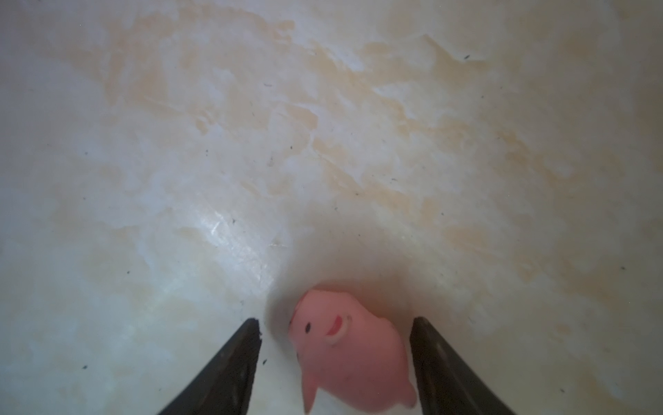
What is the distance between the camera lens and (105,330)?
111mm

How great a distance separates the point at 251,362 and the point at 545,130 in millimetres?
143

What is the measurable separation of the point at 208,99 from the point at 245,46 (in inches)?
1.05

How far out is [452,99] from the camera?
95 mm

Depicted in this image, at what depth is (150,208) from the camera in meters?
0.11

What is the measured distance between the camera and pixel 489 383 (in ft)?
0.33

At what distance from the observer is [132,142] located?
105 millimetres

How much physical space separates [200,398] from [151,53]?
12.4 centimetres

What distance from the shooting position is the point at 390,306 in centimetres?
10.1

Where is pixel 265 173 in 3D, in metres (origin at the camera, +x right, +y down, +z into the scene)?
(-0.030, -0.010, 0.102)

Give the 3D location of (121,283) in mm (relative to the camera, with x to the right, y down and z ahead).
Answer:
(-101, 38, 109)

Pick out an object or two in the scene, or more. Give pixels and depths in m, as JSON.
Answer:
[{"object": "pig", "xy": [351, 355], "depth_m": 0.078}, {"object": "bare table", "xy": [323, 144], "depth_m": 0.099}]

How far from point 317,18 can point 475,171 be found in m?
0.09

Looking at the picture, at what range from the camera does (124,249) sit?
108mm

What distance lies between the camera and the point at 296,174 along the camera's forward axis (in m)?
0.10
